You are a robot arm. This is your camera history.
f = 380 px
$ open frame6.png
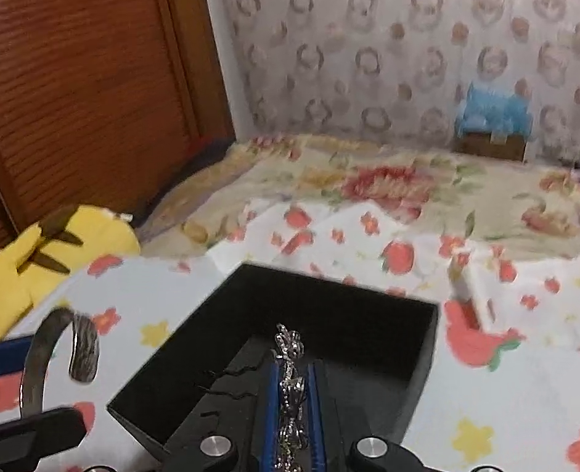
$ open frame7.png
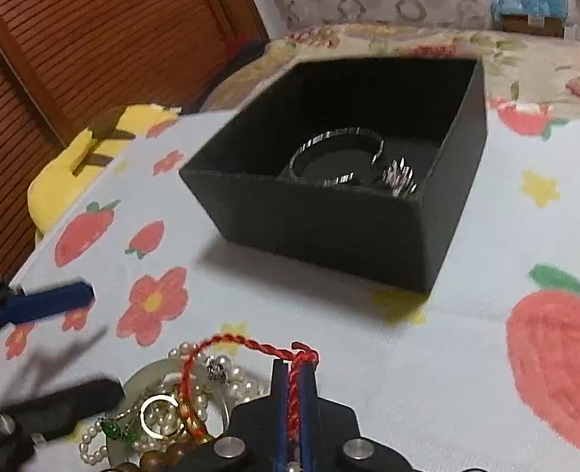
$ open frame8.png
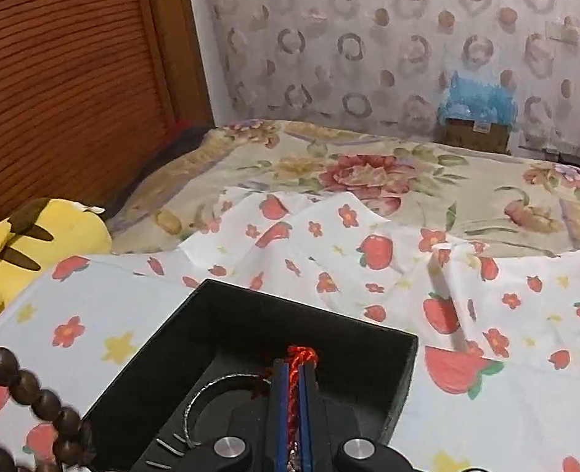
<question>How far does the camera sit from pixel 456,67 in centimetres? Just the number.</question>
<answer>162.0</answer>
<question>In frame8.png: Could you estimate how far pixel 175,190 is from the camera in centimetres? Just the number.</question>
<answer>98.1</answer>
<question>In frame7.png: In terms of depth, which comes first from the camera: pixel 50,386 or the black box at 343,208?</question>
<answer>black box at 343,208</answer>
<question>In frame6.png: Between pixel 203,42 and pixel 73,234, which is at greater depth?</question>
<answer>pixel 203,42</answer>
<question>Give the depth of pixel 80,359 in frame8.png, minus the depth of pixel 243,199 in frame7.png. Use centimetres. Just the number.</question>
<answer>7.8</answer>
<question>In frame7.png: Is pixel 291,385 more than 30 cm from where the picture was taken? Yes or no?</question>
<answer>No</answer>
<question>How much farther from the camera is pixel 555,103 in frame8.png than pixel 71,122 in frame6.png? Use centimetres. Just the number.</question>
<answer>58.3</answer>
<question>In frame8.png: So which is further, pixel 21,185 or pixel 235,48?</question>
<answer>pixel 235,48</answer>
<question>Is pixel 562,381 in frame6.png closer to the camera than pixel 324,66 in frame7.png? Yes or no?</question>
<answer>Yes</answer>
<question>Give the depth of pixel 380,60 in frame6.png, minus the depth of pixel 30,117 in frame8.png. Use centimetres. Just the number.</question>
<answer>103.3</answer>
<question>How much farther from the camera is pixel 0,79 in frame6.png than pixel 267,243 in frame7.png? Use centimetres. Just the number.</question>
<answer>43.5</answer>
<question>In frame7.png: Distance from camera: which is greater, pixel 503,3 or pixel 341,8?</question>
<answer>pixel 341,8</answer>
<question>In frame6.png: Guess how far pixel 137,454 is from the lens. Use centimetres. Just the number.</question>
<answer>19.3</answer>
